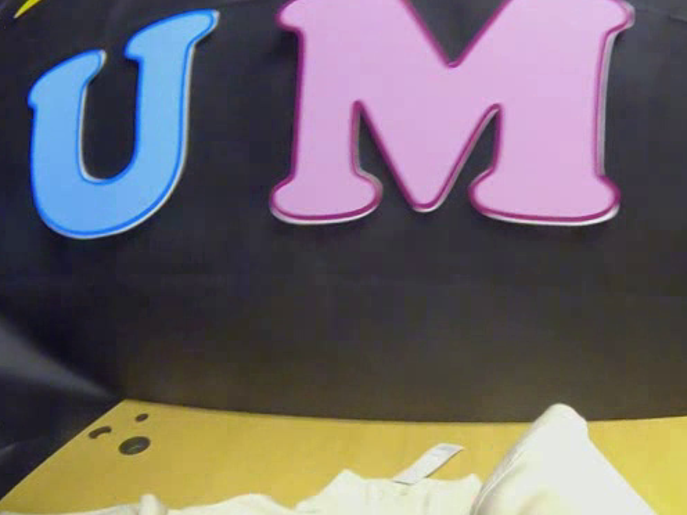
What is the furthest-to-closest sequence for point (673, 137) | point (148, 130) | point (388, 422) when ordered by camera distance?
point (388, 422) → point (148, 130) → point (673, 137)

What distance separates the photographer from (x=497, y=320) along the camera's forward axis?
1.694ft

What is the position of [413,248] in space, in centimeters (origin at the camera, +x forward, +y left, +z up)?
(50.9, -8.0, 1.2)

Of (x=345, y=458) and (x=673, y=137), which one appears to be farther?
(x=345, y=458)

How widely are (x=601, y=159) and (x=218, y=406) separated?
672 millimetres

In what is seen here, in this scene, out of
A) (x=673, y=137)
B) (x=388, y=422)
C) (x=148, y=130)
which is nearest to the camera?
(x=673, y=137)

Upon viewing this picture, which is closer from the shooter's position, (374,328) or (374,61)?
(374,61)

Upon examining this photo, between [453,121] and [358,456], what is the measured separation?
1.570 ft

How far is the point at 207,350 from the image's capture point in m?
0.621

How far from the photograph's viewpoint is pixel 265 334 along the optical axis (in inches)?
23.20

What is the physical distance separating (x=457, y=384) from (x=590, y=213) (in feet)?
1.015

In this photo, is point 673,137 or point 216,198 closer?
point 673,137

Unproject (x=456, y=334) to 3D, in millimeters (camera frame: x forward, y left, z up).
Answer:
(536, -141, -109)

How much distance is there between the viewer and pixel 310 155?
0.493 meters

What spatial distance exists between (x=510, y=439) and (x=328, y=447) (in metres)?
0.256

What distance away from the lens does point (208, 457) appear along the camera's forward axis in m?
0.557

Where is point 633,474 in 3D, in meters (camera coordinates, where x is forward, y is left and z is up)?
(0.386, -0.337, -0.294)

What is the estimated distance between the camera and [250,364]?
0.617 m

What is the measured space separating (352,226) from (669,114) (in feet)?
1.300

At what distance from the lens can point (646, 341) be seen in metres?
0.473

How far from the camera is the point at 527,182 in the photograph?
452mm

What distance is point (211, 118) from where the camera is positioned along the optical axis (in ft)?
1.657

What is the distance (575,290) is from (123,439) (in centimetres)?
72.4
